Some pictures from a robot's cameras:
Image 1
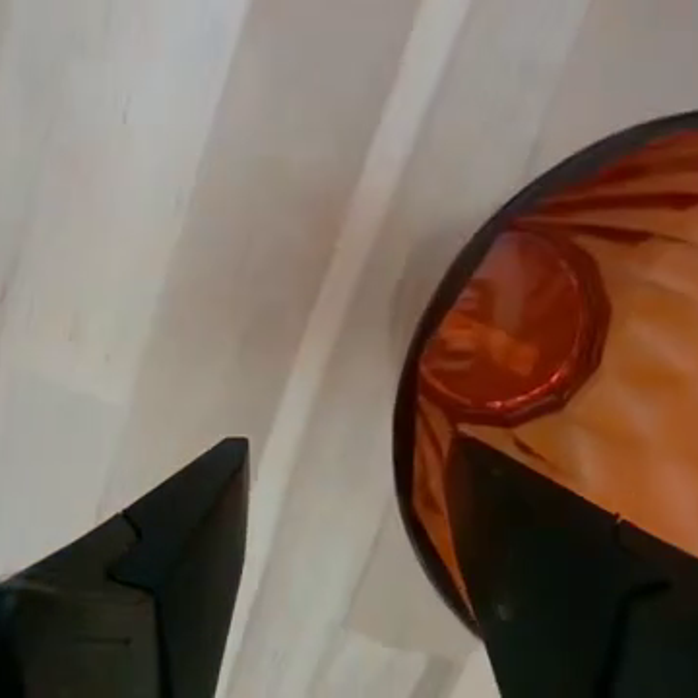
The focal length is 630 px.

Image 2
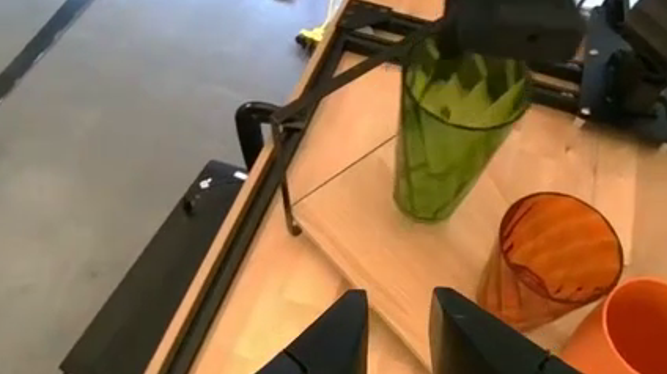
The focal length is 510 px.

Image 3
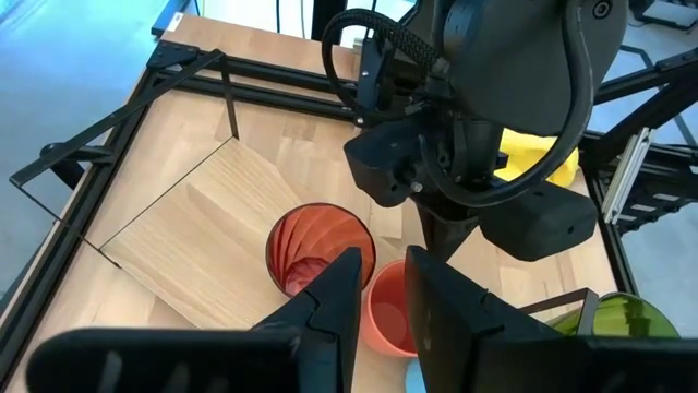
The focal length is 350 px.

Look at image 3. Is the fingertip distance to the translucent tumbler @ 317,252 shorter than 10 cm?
nope
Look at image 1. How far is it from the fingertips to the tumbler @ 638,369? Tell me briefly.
13 cm in a straight line.
